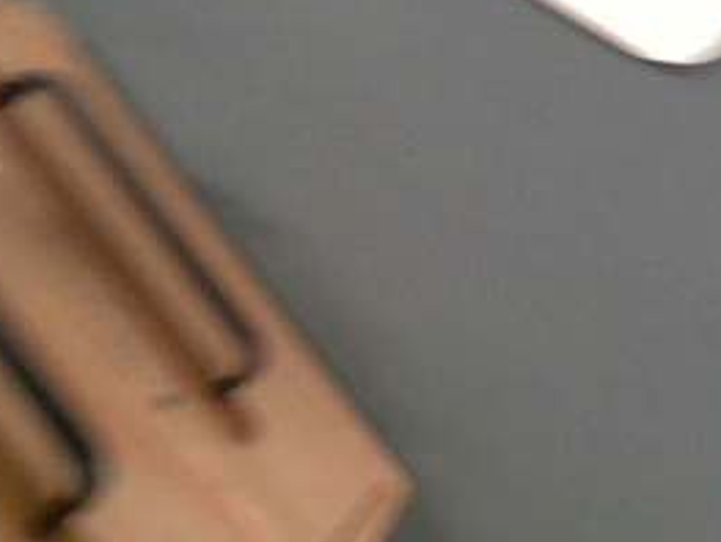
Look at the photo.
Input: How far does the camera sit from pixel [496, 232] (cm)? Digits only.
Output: 57.0
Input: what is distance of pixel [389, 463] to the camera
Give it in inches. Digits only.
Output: 23.7
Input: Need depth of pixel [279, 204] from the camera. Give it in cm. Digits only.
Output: 59.9
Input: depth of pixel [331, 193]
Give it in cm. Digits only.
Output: 59.0
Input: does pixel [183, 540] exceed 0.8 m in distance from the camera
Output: No
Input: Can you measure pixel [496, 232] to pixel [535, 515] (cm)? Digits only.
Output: 16.3
